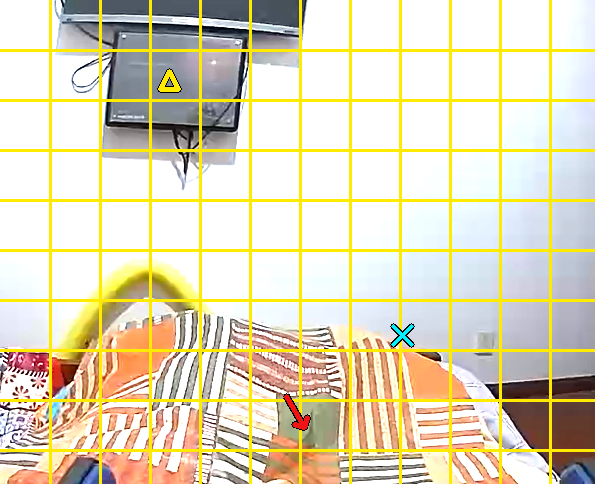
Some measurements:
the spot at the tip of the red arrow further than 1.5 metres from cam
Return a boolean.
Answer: False
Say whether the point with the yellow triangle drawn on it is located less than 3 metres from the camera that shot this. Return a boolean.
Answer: True
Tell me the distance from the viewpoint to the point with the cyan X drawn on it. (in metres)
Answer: 1.91
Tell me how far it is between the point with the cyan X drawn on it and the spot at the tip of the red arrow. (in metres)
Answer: 1.23
